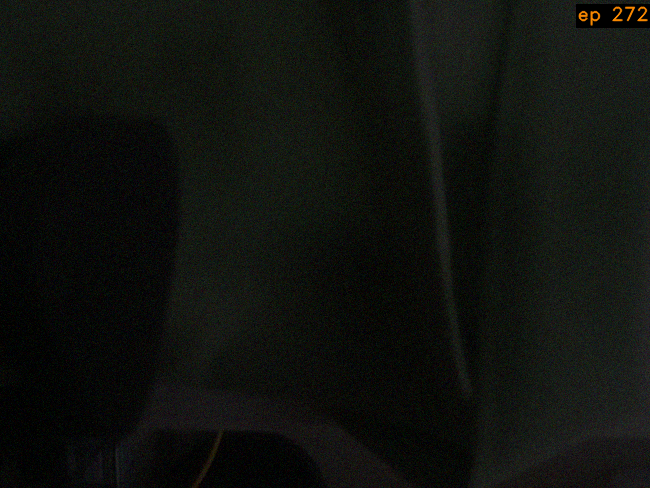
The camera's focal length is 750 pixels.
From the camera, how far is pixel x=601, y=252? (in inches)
about 5.2 inches
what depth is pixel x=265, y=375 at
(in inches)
about 5.7 inches
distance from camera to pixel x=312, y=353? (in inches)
about 5.6 inches
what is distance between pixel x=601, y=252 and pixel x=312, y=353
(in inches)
about 2.2 inches
